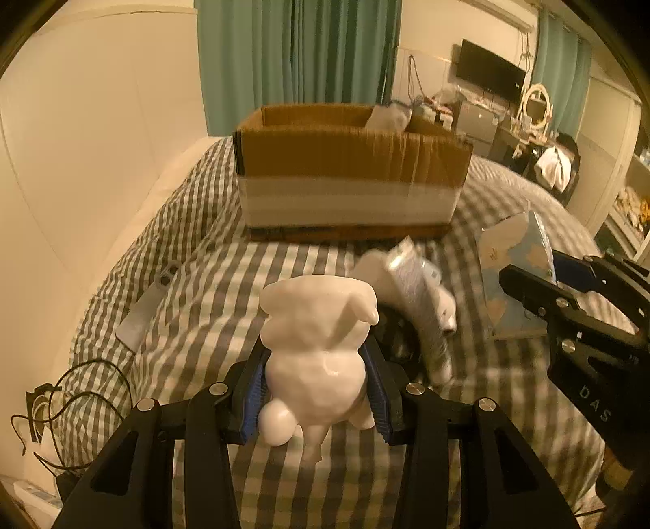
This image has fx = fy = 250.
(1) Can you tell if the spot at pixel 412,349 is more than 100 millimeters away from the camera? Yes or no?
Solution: Yes
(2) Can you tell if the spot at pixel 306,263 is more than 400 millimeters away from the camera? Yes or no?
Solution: No
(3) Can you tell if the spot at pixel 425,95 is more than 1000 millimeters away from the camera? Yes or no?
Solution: Yes
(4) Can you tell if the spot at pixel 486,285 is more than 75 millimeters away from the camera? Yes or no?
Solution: Yes
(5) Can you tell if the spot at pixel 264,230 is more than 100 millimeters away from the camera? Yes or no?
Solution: Yes
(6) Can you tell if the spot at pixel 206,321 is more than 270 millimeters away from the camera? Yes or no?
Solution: No
